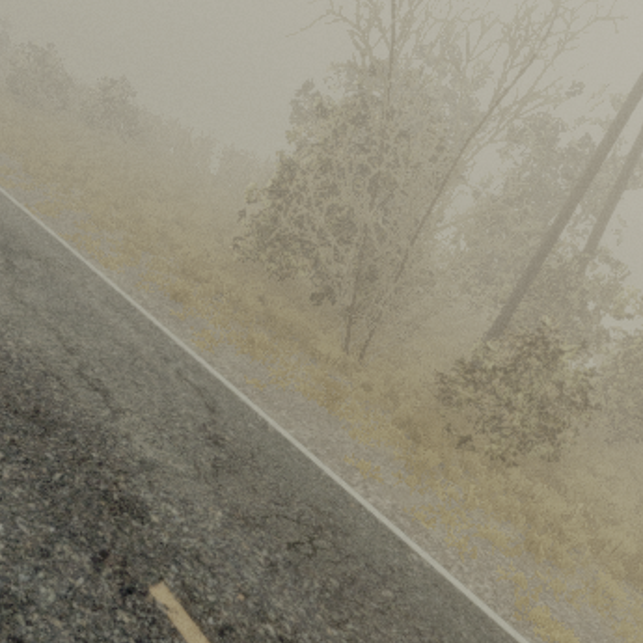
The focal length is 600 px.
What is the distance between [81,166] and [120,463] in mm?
15661

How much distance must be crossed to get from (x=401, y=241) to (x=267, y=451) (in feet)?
20.0

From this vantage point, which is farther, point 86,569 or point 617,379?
point 617,379

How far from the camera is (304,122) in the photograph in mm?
20145

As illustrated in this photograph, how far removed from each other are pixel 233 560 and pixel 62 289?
22.5 feet

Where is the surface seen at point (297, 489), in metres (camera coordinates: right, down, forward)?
(-0.34, 2.27, 7.75)

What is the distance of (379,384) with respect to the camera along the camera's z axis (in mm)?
12132

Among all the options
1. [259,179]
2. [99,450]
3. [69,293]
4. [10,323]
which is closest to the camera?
[99,450]

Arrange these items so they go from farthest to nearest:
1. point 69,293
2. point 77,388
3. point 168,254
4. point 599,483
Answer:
point 168,254 > point 599,483 > point 69,293 > point 77,388

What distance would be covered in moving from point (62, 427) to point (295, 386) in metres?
4.99

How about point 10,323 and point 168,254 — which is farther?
point 168,254

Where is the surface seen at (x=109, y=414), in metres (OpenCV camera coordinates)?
(-2.82, 1.25, 7.58)

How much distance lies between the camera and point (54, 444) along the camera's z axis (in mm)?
6584

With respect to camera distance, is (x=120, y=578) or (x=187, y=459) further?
(x=187, y=459)

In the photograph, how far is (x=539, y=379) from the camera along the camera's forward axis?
10.6 m

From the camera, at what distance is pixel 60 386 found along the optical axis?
775cm

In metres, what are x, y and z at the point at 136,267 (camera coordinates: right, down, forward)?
(-4.40, -1.22, 14.04)

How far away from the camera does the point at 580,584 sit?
866cm

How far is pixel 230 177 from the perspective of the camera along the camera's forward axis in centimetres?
2917

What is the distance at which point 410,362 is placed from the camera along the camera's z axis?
1447cm

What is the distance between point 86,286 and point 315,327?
497 cm

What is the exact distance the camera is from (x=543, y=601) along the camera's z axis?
26.0ft

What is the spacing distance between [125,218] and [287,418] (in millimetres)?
9608
